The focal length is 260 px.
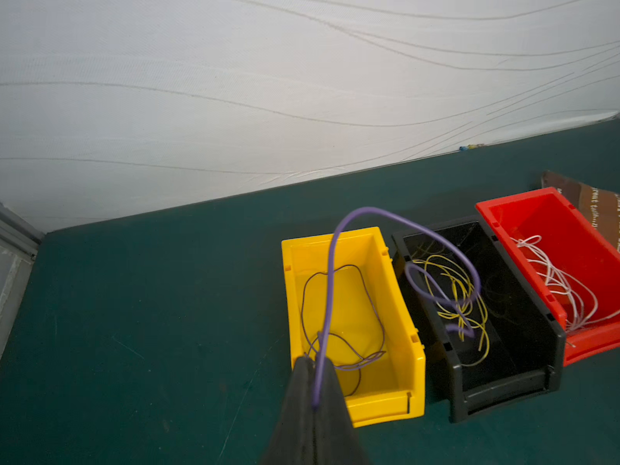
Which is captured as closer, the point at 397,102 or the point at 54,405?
the point at 54,405

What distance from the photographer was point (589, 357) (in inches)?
11.94

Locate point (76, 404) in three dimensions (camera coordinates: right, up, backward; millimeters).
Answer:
(-254, -175, -293)

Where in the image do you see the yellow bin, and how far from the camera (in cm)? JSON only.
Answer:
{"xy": [413, 361], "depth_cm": 24.2}

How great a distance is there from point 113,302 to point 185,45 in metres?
0.31

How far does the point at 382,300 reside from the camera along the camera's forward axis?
304mm

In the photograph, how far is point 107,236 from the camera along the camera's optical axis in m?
0.41

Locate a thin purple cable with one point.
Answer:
(331, 261)

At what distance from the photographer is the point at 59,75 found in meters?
0.28

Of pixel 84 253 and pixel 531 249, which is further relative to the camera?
pixel 84 253

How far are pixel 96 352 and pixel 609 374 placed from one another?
1.955 ft

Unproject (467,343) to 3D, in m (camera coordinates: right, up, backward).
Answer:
(0.187, -0.122, -0.309)

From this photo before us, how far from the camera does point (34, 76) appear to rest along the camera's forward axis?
27.3 cm

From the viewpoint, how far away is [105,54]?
273mm

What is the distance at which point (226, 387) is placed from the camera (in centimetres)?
29.8

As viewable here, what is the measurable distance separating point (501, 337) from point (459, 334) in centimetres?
4.8

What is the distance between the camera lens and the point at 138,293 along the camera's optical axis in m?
0.36

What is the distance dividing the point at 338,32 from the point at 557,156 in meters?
0.48
